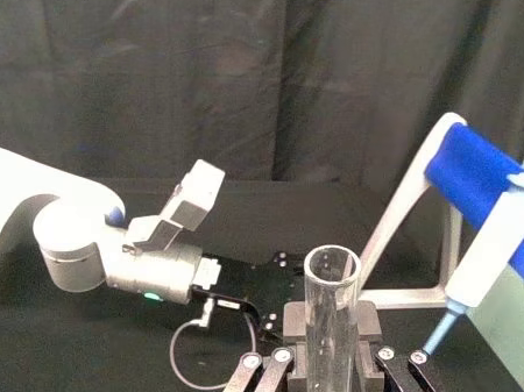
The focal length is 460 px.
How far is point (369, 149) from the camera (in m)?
0.922
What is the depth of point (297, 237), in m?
0.744
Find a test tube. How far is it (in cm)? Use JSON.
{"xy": [331, 266], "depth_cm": 16.5}
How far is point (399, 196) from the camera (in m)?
0.547
